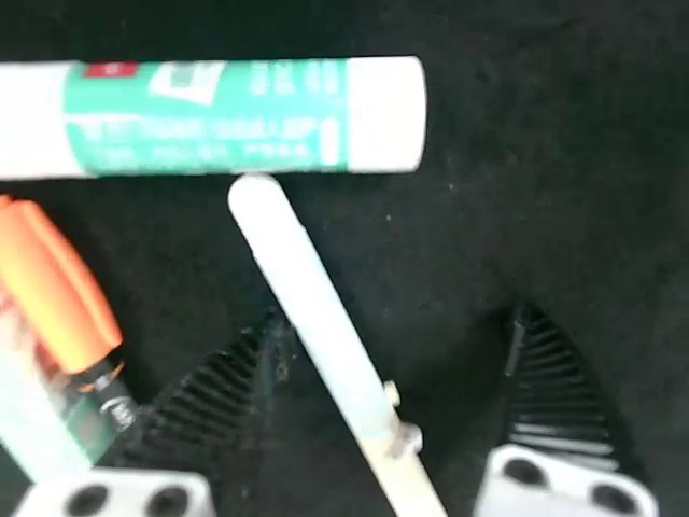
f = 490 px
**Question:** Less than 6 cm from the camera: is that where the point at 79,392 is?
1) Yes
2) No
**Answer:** 2

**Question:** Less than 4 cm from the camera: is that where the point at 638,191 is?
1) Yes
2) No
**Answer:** 2

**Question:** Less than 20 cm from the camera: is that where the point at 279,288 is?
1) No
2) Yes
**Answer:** 2

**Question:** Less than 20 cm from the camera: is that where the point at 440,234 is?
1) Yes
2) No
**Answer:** 1

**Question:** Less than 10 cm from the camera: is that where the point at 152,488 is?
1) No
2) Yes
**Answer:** 2

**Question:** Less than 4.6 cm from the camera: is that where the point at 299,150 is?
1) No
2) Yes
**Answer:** 1

